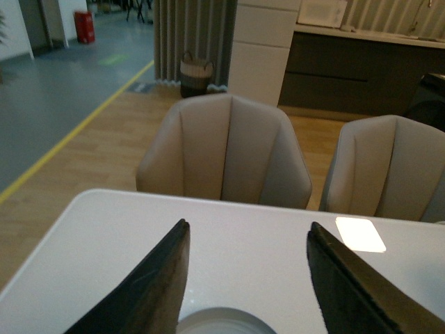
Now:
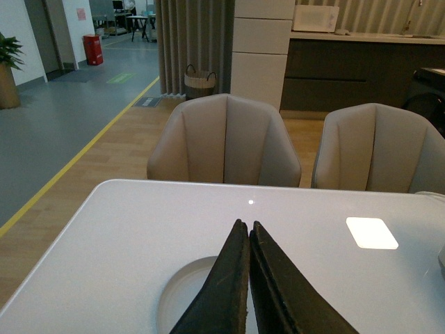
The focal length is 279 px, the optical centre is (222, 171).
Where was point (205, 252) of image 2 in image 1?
[203, 296]
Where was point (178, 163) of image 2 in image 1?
[172, 171]
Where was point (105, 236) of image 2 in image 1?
[81, 266]
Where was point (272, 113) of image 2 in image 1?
[281, 120]
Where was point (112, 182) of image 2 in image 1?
[95, 192]
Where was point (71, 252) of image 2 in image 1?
[38, 289]
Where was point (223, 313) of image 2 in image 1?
on the gripper
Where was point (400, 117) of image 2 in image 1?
[421, 133]
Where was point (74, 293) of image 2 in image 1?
out of view
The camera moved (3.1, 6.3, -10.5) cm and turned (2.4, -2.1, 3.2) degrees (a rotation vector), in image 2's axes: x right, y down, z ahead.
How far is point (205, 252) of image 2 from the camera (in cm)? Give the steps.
Match in image 1: (203, 296)
Lens distortion: small
Without the rotation = (203, 296) rotated by (-2.4, 2.1, -3.2) degrees = (220, 311)
Parallax in y = 311 - 252 = 59 px
Pixels from centre = 311 - 171 = 140 px
Depth = (focal length * move down - pixels from centre * move ahead) / parallax = (279 * 6.3 - 140 * (-10.5)) / 59 = (1757.7 - (-1470)) / 59 = 3227.7 / 59 = 54.7 cm
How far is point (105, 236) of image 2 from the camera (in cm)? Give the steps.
Match in image 1: (81, 266)
Lens distortion: small
Without the rotation = (81, 266) rotated by (-2.4, 2.1, -3.2) degrees = (97, 285)
Parallax in y = 285 - 236 = 49 px
Pixels from centre = 285 - 171 = 114 px
Depth = (focal length * move down - pixels from centre * move ahead) / parallax = (279 * 6.3 - 114 * (-10.5)) / 49 = (1757.7 - (-1197)) / 49 = 2954.7 / 49 = 60.3 cm
